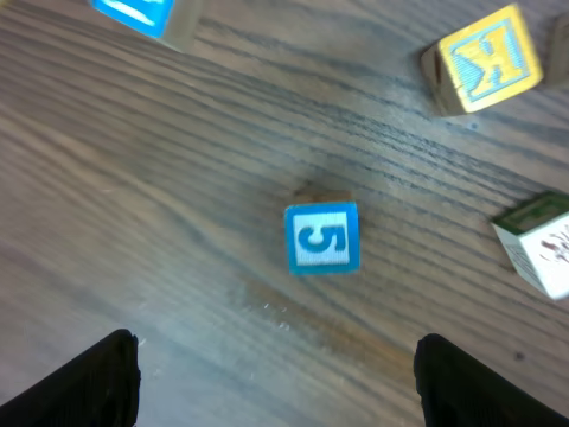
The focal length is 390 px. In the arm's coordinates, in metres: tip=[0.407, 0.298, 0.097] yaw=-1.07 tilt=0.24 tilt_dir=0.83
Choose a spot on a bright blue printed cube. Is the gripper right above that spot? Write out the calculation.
Bright blue printed cube: at (321, 223)
Spot straight below the gripper: (299, 260)
Error right in the picture ≈ 0.008 m
Error up in the picture ≈ 0.017 m
Picture right, in the arm's axes = (cos(yaw), sin(yaw)) = (cos(-1.07), sin(-1.07)) = (0.480, -0.877)
Picture up, in the arm's axes = (-sin(yaw), cos(yaw)) = (0.877, 0.480)
Move = error right × picture right + error up × picture up = 0.008 × (0.480, -0.877) + 0.017 × (0.877, 0.480) = (0.019, 0.001) m
Target = tip + move = (0.407, 0.298) + (0.019, 0.001) = (0.426, 0.299) m
Distance to move = √(0.019² + 0.001²) = 0.019 m
Lined up (within 0.02 m)? 0.019 < 0.02, so yes
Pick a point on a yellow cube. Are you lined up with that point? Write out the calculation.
Yellow cube: at (480, 67)
Spot straight below the gripper: (299, 260)
Error right in the picture ≈ 0.066 m
Error up in the picture ≈ 0.079 m
Picture right, in the arm's axes = (cos(yaw), sin(yaw)) = (cos(-1.07), sin(-1.07)) = (0.480, -0.877)
Picture up, in the arm's axes = (-sin(yaw), cos(yaw)) = (0.877, 0.480)
Move = error right × picture right + error up × picture up = 0.066 × (0.480, -0.877) + 0.079 × (0.877, 0.480) = (0.101, -0.020) m
Target = tip + move = (0.407, 0.298) + (0.101, -0.020) = (0.508, 0.278) m
Distance to move = √(0.101² + (-0.020)²) = 0.103 m
Lined up (within 0.02 m)? 0.103 ≥ 0.02, so no
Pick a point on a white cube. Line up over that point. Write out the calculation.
White cube: at (554, 236)
Spot straight below the gripper: (299, 260)
Error right in the picture ≈ 0.101 m
Error up in the picture ≈ 0.014 m
Picture right, in the arm's axes = (cos(yaw), sin(yaw)) = (cos(-1.07), sin(-1.07)) = (0.480, -0.877)
Picture up, in the arm's axes = (-sin(yaw), cos(yaw)) = (0.877, 0.480)
Move = error right × picture right + error up × picture up = 0.101 × (0.480, -0.877) + 0.014 × (0.877, 0.480) = (0.061, -0.082) m
Target = tip + move = (0.407, 0.298) + (0.061, -0.082) = (0.468, 0.216) m
Distance to move = √(0.061² + (-0.082)²) = 0.102 m
Already lined up (within 0.02 m)? 0.102 ≥ 0.02, so no
